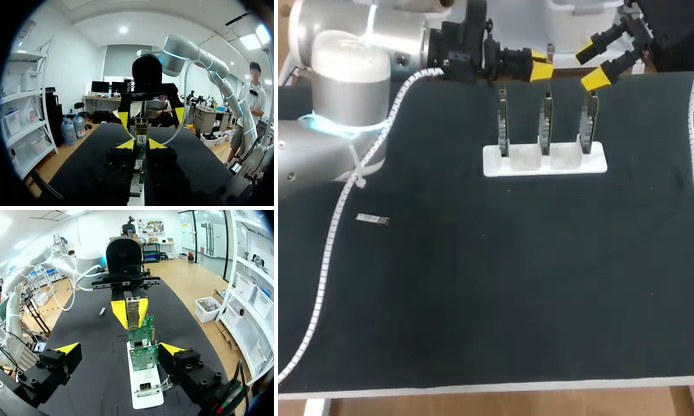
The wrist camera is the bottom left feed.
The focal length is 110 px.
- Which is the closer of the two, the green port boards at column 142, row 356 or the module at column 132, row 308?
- the module
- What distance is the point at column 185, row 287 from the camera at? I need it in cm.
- 200.9 centimetres
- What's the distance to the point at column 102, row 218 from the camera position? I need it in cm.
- 225.4 centimetres
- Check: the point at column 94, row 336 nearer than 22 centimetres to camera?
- no
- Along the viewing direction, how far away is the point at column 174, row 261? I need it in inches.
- 136.3 inches
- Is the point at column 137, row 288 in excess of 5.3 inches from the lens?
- yes
